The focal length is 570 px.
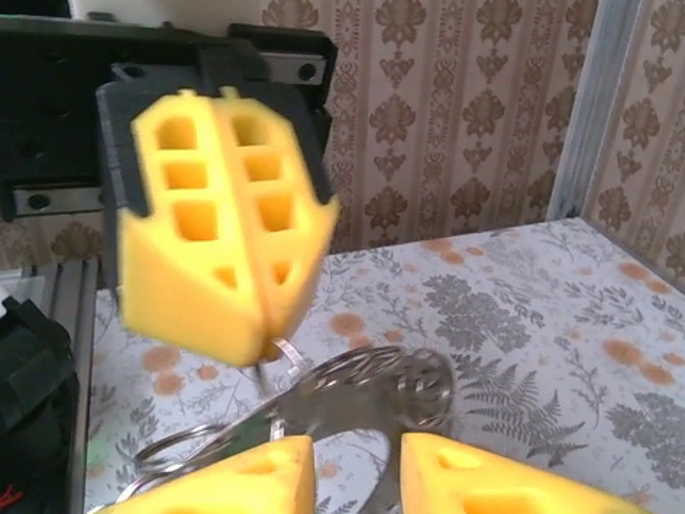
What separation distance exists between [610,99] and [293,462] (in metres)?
0.90

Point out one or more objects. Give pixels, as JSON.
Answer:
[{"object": "ribbed band", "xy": [385, 384]}]

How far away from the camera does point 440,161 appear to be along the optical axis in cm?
83.6

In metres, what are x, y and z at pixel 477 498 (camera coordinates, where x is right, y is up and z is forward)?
(0.017, -0.030, 0.071)

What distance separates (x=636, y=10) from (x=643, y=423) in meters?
0.56

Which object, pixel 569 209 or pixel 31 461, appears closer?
pixel 31 461

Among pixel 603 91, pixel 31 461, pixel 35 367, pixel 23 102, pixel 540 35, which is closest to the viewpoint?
pixel 23 102

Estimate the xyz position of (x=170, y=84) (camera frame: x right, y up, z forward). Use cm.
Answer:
(-4.4, 4.4, 14.5)

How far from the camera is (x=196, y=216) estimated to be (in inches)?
4.99

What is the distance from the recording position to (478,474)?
7.4 centimetres

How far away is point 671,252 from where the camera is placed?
0.78 m

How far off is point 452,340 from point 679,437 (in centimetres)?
23.3

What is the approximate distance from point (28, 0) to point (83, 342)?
1.538 feet

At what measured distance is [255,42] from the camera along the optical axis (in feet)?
0.57

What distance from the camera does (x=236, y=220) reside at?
0.13 meters

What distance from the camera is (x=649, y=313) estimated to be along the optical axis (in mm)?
678

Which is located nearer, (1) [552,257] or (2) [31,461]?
(2) [31,461]

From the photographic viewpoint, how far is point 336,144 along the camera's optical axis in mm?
768
